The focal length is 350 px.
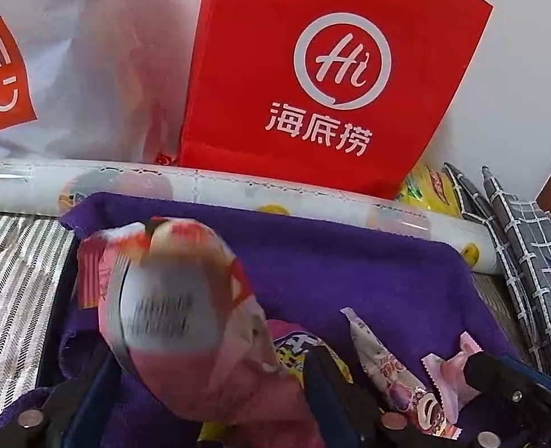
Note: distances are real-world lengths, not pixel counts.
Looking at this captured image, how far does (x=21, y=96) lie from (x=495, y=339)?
0.415 metres

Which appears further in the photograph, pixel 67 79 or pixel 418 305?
pixel 418 305

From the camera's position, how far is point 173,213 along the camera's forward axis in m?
0.234

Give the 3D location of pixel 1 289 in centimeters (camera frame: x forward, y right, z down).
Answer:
(16.8, -17.2, 3.8)

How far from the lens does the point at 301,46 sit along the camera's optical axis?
0.815ft

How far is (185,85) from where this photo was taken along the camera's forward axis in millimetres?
346

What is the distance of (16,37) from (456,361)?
38.0 centimetres

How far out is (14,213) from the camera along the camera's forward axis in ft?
0.722

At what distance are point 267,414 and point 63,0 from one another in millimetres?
250

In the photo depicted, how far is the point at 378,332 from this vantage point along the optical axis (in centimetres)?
24.6

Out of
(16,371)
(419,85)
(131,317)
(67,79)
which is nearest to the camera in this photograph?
(131,317)

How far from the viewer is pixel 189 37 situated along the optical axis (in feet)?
1.034

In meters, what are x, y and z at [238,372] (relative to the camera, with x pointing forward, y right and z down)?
(0.089, -0.009, 0.041)

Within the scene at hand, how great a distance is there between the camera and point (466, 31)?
239 millimetres

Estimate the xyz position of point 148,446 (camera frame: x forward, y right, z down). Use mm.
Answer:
(131, -56, 104)

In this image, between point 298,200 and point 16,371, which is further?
point 298,200

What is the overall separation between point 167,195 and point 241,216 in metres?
0.056

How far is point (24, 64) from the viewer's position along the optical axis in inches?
6.85

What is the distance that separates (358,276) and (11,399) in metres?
0.265

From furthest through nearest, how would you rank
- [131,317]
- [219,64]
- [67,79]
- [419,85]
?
[419,85] → [219,64] → [67,79] → [131,317]

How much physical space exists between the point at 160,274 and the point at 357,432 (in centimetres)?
6.0

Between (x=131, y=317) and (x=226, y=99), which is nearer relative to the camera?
(x=131, y=317)

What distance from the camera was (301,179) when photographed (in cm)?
32.3
